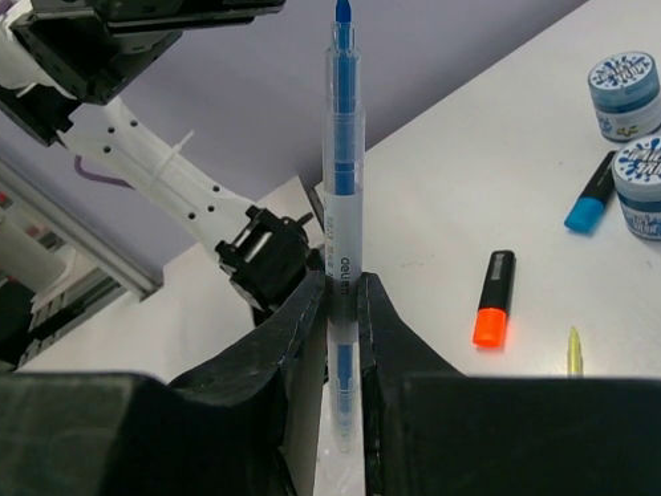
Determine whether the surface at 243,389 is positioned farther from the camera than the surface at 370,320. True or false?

false

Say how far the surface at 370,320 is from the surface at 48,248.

I get 129.6 cm.

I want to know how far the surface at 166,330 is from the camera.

Estimated at 75.7 cm.

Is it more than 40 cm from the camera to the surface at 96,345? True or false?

true

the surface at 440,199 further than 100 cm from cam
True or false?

false

